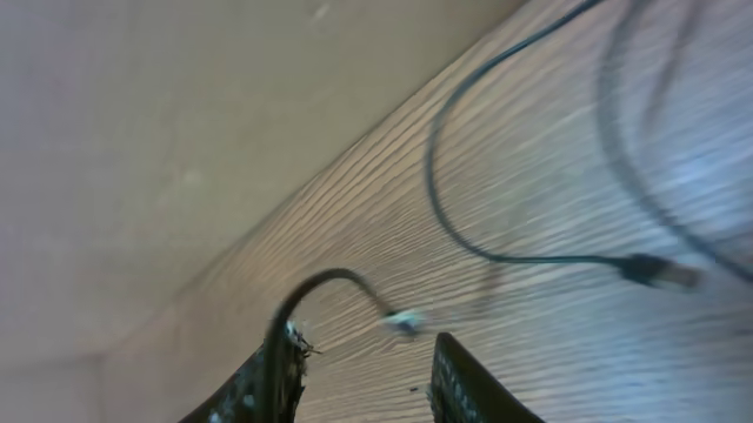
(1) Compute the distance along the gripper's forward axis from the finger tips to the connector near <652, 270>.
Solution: Close to 8.9 centimeters.
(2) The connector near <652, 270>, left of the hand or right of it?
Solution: It's right for the connector near <652, 270>.
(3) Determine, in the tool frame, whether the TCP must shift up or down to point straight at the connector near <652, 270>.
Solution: The gripper should go down.
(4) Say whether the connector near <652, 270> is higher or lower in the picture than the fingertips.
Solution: In the picture, the connector near <652, 270> appears higher than the fingertips.
